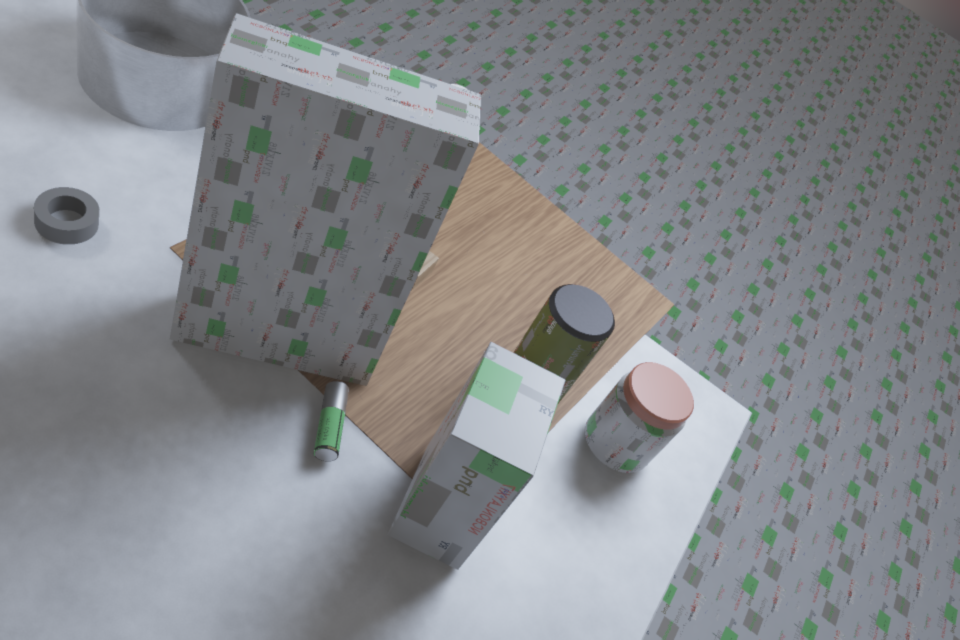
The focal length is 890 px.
### Length of the straight line joining the box @ (315, 200) and the pot @ (149, 75)?
a) 34 centimetres b) 64 centimetres
a

### Compute the norm of the vector from the can @ (567, 332) to the point at (616, 270).
a) 14 centimetres b) 7 centimetres c) 4 centimetres d) 29 centimetres
d

### What is the true 3D distance from the point at (230, 271) to the point at (327, 432)?
a) 26 centimetres b) 16 centimetres
b

### Tell me the distance between the camera and the point at (327, 432).
a) 110 centimetres b) 163 centimetres c) 75 centimetres
c

### Determine whether the box @ (315, 200) is positioned at a distance of less than 27 centimetres from the camera.
a) No b) Yes
a

### Report the depth value at the can @ (567, 332).
a) 79 centimetres b) 147 centimetres c) 273 centimetres
a

### Next: depth of the point at (616, 270) minus depth of the pot @ (149, 75).
a) 36 centimetres b) 18 centimetres
b

